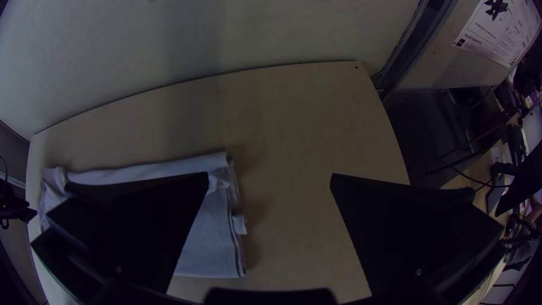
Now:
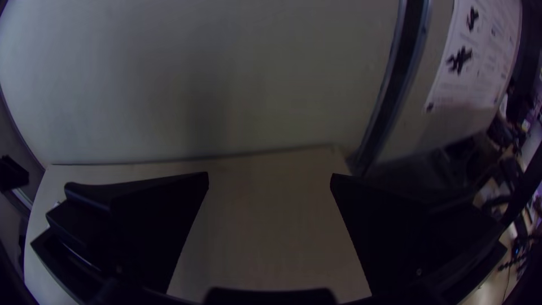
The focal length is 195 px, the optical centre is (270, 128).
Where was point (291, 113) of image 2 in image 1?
[310, 15]
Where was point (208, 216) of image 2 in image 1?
[203, 156]
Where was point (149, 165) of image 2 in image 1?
[128, 100]
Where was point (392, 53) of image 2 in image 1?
out of view
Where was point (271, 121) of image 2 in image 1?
[283, 23]
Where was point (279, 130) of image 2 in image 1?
[292, 36]
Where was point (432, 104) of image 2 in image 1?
[462, 41]
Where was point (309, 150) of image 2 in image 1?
[329, 64]
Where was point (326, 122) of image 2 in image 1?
[352, 31]
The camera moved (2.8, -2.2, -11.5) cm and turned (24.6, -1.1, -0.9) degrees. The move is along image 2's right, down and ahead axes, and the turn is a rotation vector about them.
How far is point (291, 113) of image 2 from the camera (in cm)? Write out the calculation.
In image 1: (310, 15)
Lens distortion: too large to triangulate
Depth ~ 45.8 cm
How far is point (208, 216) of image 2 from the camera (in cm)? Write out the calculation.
In image 1: (203, 156)
Lens distortion: too large to triangulate
Depth ~ 37.0 cm
